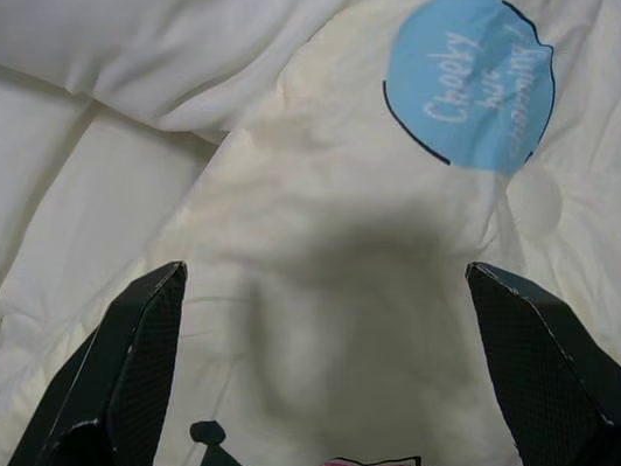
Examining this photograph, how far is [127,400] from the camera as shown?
7.4 centimetres

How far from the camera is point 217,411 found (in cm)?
21.4

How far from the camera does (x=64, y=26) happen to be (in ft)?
0.585

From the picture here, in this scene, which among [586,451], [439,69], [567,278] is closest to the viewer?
[586,451]

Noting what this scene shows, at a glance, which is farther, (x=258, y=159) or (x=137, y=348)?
(x=258, y=159)

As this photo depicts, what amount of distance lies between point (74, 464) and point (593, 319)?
0.284m

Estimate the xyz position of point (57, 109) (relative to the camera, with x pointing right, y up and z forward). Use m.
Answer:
(-0.153, 0.075, 0.274)

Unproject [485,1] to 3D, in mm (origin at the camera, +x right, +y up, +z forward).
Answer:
(76, 101, 206)

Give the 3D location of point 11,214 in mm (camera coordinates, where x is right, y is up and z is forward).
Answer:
(-174, 11, 264)

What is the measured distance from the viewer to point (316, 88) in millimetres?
202

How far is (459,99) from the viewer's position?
0.637 ft

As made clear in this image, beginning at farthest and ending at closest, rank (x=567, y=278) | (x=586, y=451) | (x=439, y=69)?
(x=567, y=278) → (x=439, y=69) → (x=586, y=451)

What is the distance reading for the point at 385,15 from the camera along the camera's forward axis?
8.18 inches

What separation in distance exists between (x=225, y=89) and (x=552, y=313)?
0.167m

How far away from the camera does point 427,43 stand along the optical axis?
0.651ft

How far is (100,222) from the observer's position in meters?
0.272

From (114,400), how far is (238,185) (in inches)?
5.47

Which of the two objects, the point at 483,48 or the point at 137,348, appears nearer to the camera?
the point at 137,348

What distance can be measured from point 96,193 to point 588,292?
293 mm

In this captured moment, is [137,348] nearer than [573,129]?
Yes

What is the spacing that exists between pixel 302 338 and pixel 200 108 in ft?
0.376

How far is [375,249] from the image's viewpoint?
7.78 inches

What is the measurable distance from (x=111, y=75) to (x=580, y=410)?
0.653 ft
